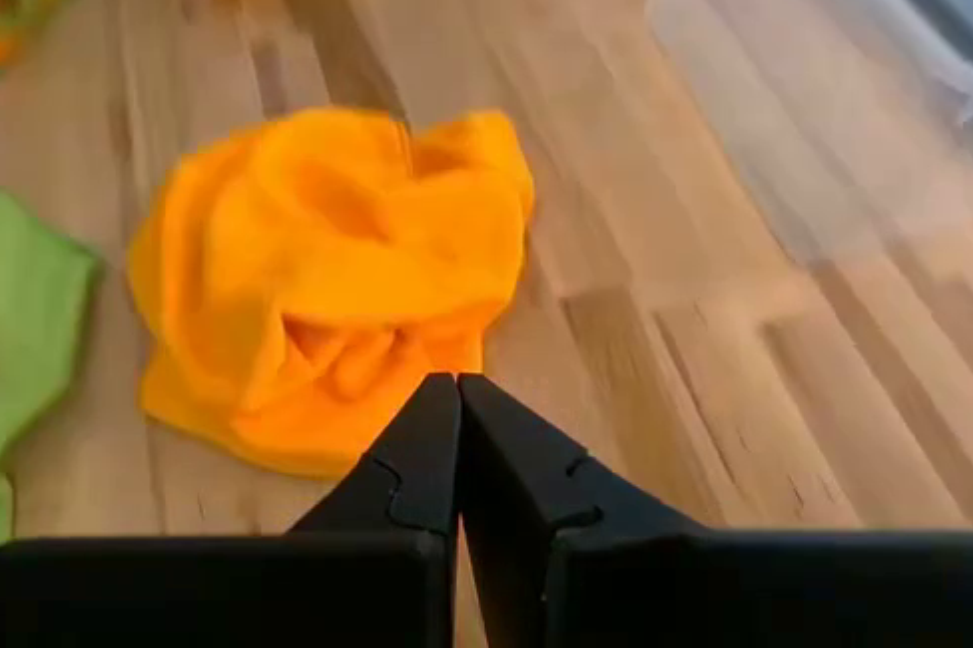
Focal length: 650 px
1. Should the TCP slide left or right to align with the orange towel @ 324,262? Tell me briefly.
From the hand's current position, the orange towel @ 324,262 is to the left.
2. How much more must the gripper move forward for its fingers to be level with the orange towel @ 324,262? No need to be exact. Tell me briefly.
Looking down the gripper's axis, the fingertips are behind the orange towel @ 324,262 by 7 in.
